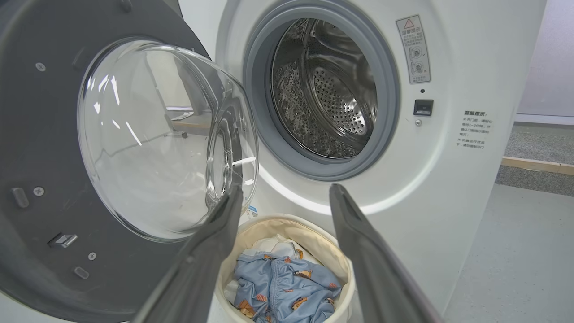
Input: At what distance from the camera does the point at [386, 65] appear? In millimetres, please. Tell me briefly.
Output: Its depth is about 305 mm.
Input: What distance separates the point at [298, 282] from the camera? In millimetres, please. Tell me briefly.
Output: 422 mm.
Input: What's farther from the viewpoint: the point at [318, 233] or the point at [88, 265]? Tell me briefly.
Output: The farther one is the point at [318, 233].
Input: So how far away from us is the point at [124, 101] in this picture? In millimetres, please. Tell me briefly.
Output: 237 mm from the camera.
